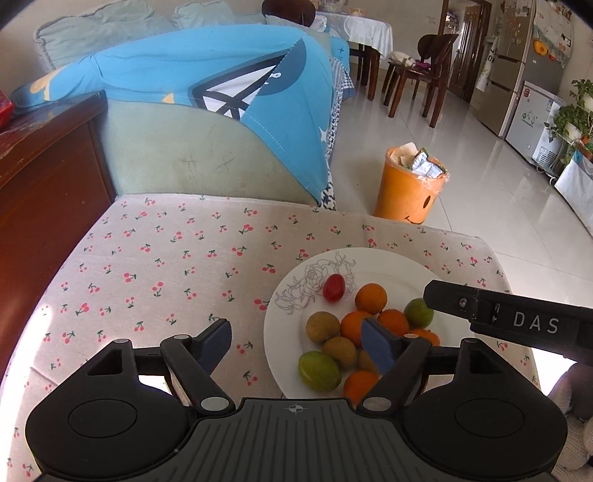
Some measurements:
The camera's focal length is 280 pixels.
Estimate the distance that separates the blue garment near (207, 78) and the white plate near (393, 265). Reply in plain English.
The Euclidean distance from the blue garment near (207, 78) to the white plate near (393, 265) measures 29.6 centimetres.
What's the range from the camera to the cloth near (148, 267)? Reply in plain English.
Relative to the camera, the cloth near (148, 267) sits at a depth of 28.2 centimetres.
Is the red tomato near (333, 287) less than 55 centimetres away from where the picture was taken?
Yep.
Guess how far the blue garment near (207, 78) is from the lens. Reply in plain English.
The camera depth at the blue garment near (207, 78) is 24.6 centimetres.
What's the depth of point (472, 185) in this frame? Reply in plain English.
Point (472, 185) appears at a camera distance of 123.4 centimetres.
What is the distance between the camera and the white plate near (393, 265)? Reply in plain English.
The z-distance from the camera to the white plate near (393, 265) is 30.0 centimetres.
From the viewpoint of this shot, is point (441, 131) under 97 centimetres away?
Nope.
